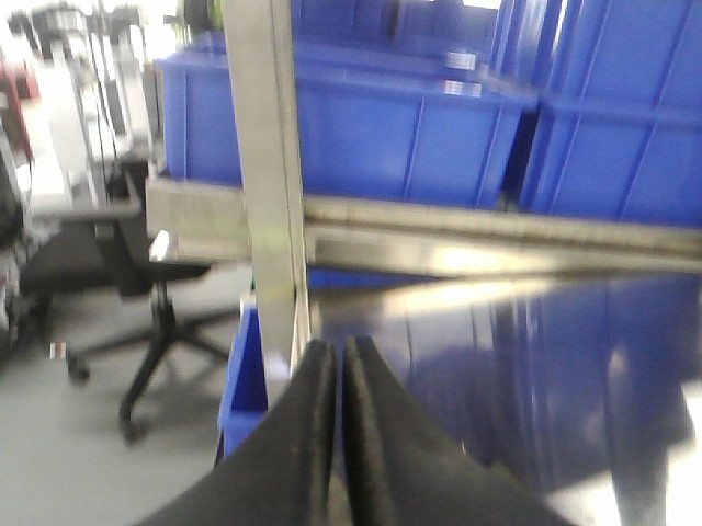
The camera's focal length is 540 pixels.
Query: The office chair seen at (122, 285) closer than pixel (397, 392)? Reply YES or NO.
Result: NO.
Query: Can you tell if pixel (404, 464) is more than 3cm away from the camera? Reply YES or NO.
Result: YES.
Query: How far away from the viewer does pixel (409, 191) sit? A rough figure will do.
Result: Depth: 71cm.
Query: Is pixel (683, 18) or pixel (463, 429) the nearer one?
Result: The closer one is pixel (463, 429).
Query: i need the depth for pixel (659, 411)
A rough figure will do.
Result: Roughly 45cm.
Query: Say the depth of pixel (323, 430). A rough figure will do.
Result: Looks like 8cm.
